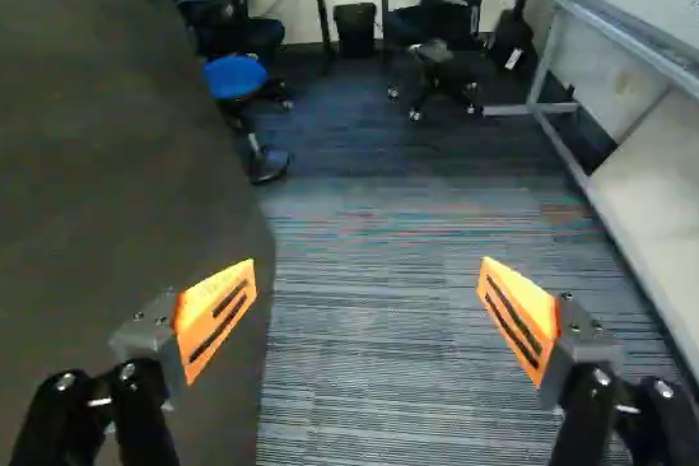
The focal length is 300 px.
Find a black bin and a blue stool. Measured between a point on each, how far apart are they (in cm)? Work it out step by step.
Black bin: pixel (354, 19), depth ~ 260.6 cm
Blue stool: pixel (236, 77), depth ~ 130.3 cm
Difference in the image plane ~ 112.4 cm
Depth difference = 260.6 - 130.3 = 130.3 cm
Total distance = sqrt(difference in the image plane**2 + depth difference**2) = sqrt(112.4**2 + 130.3**2) = 172.1 cm
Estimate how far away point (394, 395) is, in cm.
90.6
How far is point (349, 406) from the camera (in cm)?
89.4
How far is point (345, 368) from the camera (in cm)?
96.8
